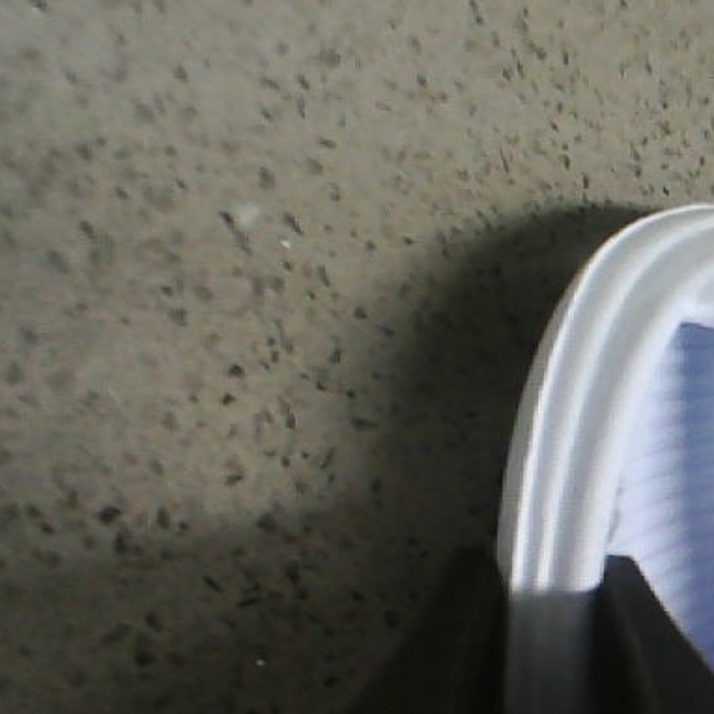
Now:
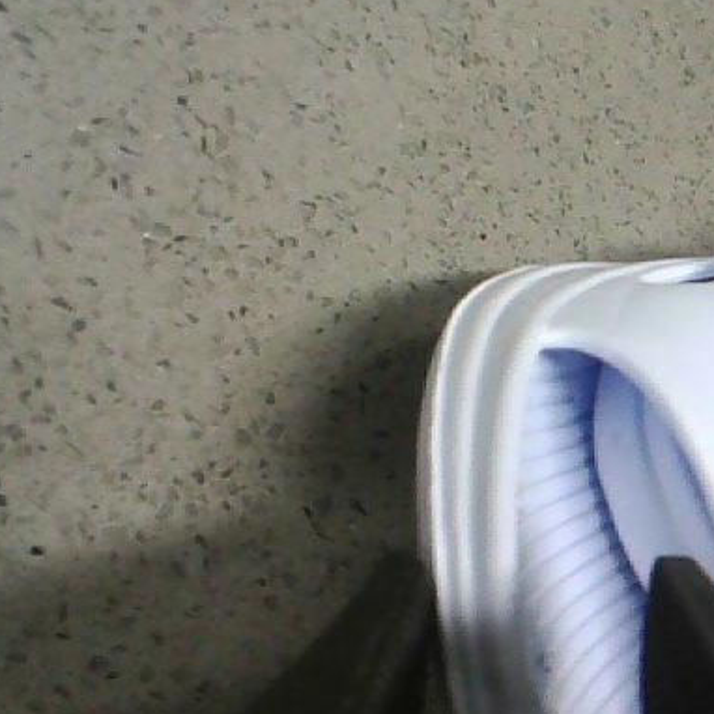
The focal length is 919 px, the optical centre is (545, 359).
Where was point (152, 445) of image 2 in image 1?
[27, 107]
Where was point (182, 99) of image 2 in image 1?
out of view
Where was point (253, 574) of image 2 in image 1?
[158, 281]
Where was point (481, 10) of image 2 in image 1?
out of view
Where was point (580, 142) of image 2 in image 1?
out of view
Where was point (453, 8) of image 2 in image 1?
out of view
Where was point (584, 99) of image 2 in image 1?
out of view
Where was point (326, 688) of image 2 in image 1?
on the gripper
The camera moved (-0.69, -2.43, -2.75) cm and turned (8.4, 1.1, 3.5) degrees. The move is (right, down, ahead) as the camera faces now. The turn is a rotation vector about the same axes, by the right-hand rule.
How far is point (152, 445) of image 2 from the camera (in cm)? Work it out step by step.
In image 1: (27, 107)
Lens distortion: too large to triangulate
Estimated depth ≈ 14.9 cm
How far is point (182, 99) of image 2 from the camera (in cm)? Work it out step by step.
In image 1: out of view, so can't triangulate
Estimated depth ≈ 17.1 cm
